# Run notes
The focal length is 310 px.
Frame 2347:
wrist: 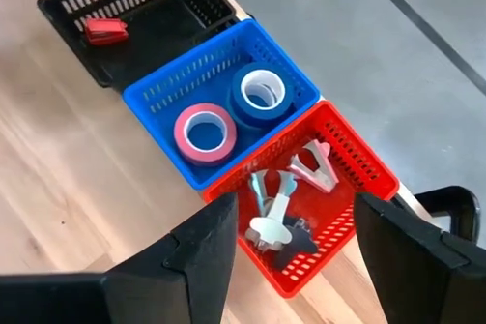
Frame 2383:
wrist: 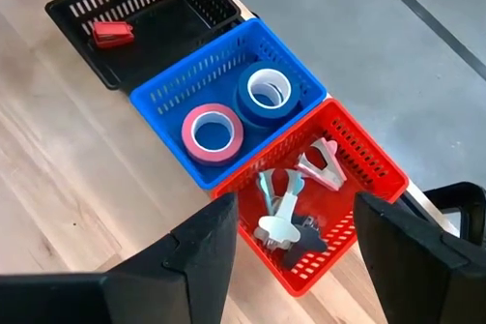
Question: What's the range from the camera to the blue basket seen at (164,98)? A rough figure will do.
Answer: It's 31 centimeters away.

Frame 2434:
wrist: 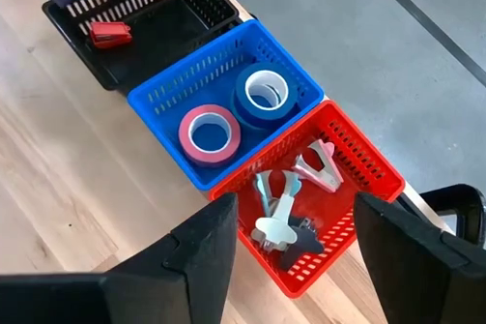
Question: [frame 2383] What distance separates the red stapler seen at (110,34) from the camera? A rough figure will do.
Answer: Looks like 33 centimeters.

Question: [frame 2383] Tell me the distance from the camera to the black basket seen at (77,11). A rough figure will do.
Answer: 31 centimeters or so.

